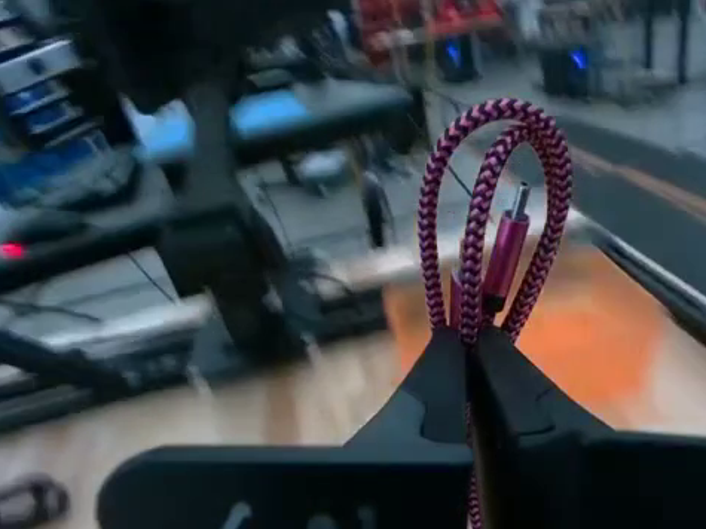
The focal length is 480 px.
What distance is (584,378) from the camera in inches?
14.59

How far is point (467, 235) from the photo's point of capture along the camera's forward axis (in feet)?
0.314

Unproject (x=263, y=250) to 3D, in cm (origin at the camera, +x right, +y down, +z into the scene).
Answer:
(-7.5, -1.2, 42.9)

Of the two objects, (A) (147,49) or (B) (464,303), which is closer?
(B) (464,303)

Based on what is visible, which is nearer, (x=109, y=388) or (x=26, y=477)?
(x=26, y=477)

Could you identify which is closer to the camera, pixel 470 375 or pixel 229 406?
pixel 470 375

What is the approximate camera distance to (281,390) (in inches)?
18.23

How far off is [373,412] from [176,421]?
18.8 cm

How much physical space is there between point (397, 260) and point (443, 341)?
53.3cm

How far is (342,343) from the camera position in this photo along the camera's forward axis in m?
0.504

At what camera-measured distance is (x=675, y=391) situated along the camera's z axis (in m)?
0.336

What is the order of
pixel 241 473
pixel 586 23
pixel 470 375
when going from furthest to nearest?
pixel 586 23
pixel 470 375
pixel 241 473

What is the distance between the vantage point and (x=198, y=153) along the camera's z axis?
1.358 ft

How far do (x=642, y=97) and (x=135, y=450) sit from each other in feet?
15.017

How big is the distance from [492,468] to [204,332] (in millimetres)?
520

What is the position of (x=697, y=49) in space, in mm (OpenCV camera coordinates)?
(2830, -1771, 3656)

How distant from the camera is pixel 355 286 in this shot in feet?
1.875

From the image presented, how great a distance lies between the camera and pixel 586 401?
13.69 inches

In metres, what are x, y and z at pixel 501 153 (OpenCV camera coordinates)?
(0.029, -0.022, 0.093)

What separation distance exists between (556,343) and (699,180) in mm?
2912

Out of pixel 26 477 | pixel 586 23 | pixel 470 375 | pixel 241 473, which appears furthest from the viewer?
pixel 586 23

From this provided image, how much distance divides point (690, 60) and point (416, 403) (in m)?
4.893

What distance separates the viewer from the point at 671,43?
3.639 meters
